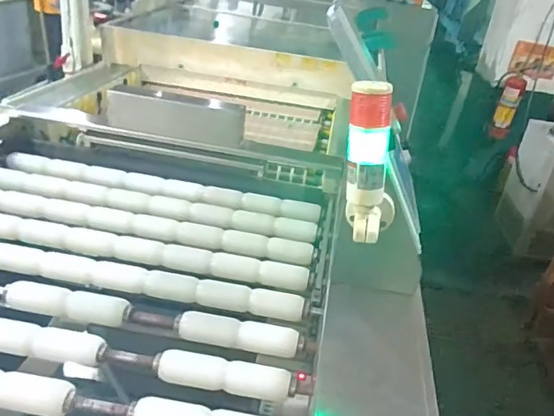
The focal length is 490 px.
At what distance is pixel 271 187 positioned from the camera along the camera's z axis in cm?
111.7

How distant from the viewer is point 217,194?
108.1 cm

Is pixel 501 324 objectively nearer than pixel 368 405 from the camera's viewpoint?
No

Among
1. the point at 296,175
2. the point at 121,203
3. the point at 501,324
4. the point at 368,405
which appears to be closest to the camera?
the point at 368,405

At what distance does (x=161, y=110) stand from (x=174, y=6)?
1.294 meters

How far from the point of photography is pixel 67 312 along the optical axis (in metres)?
0.750

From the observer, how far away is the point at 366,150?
0.599m

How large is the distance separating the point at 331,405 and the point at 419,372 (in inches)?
5.16

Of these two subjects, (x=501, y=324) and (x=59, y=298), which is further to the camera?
(x=501, y=324)

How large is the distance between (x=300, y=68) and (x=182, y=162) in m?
0.651

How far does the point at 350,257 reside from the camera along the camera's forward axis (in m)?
0.759

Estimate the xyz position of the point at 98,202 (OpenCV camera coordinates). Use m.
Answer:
(-0.366, -0.012, 1.035)

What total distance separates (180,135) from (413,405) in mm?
771

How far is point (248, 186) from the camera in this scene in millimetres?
1118

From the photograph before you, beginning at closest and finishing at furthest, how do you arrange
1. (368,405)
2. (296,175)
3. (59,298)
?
1. (368,405)
2. (59,298)
3. (296,175)

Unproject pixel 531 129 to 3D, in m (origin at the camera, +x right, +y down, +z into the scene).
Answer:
(1.345, -0.417, 2.497)

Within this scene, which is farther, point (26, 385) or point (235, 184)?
point (235, 184)

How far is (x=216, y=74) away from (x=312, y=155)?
582 mm

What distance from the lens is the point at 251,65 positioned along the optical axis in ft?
5.253

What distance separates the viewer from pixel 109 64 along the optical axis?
5.411 ft

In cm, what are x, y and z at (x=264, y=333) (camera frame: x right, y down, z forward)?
(-1.9, 19.0, 74.3)

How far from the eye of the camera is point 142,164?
114.5 centimetres

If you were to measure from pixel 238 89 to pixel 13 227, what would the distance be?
916 millimetres
